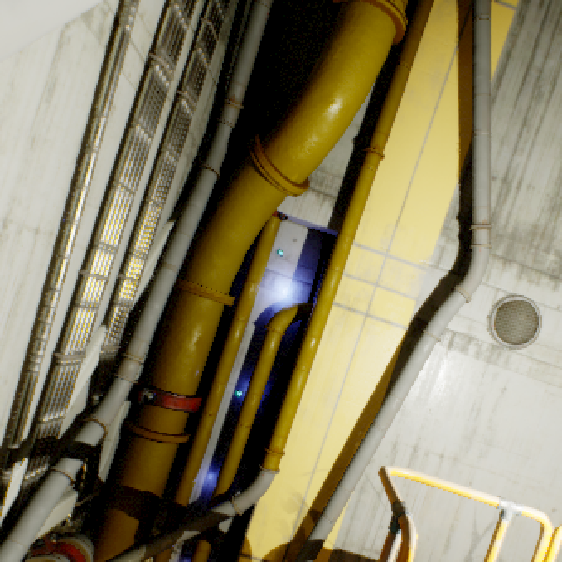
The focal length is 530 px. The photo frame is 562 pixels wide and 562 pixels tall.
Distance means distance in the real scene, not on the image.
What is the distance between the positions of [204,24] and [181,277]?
319 centimetres

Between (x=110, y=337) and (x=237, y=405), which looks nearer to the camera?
(x=110, y=337)

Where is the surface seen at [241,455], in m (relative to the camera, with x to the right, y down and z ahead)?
(-0.59, 2.67, 7.92)

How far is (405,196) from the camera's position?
26.3ft

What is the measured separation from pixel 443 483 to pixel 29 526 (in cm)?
406

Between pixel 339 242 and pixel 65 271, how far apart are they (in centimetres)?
381

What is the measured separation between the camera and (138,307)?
7.46 m

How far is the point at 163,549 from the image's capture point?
740cm

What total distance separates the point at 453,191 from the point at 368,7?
2682 millimetres

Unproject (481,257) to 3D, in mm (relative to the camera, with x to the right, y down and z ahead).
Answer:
(2819, -311, 7238)

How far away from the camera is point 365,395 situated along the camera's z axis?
777cm

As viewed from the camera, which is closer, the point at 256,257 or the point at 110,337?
the point at 110,337

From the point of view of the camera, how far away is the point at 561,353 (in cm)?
760

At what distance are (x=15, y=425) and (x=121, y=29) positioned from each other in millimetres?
3493

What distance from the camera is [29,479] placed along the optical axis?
5.38 metres

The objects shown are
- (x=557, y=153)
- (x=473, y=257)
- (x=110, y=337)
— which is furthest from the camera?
(x=557, y=153)

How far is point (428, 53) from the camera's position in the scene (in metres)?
8.20

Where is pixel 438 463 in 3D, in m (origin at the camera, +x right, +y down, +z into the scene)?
(2.41, 2.79, 7.58)

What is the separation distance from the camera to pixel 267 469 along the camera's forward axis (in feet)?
24.1

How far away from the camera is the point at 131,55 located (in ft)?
17.7

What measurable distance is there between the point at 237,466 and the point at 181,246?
3358mm

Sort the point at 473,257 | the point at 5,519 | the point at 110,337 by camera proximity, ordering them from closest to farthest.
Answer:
the point at 5,519, the point at 110,337, the point at 473,257

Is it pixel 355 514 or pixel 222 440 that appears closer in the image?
pixel 355 514
